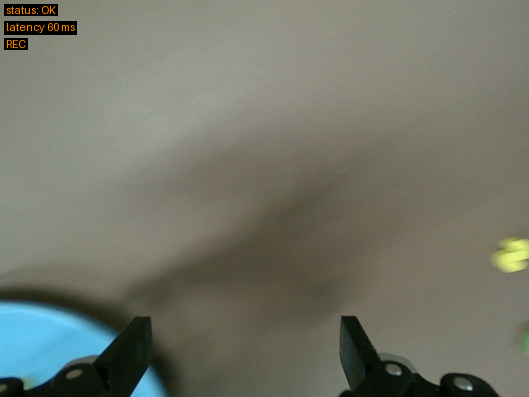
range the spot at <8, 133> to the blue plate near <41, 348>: 0.135 m.
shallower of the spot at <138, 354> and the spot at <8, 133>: The spot at <138, 354>.
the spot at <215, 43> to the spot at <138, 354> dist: 0.171 m.
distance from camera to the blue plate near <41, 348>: 0.204 m.
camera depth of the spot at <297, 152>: 0.211 m.
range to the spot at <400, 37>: 0.205 m.
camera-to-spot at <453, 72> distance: 0.214 m.
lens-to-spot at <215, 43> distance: 0.190 m.
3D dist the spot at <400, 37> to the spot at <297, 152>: 0.100 m.
